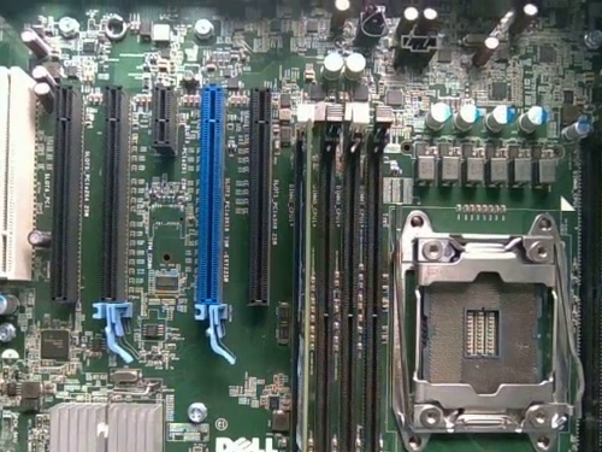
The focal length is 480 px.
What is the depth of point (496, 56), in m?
0.209
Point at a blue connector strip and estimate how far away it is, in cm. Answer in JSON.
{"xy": [210, 309], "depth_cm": 19.2}
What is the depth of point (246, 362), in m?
0.205
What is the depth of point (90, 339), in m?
0.205
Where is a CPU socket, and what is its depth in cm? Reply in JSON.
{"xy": [480, 359], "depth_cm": 20.4}
